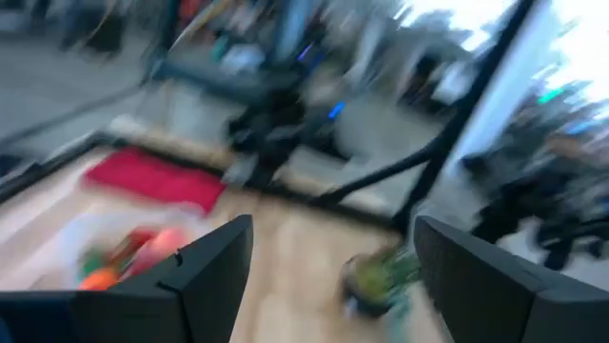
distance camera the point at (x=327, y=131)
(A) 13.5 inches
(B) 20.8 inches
B
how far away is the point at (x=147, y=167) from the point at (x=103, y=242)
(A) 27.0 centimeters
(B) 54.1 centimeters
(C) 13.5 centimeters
A
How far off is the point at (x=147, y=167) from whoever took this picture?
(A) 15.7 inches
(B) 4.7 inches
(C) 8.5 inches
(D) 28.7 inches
D
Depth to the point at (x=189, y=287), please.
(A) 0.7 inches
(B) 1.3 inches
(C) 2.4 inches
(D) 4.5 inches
C
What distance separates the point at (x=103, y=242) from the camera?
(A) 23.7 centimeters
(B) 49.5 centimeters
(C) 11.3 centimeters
B
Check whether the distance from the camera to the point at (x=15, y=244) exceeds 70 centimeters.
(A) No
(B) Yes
A
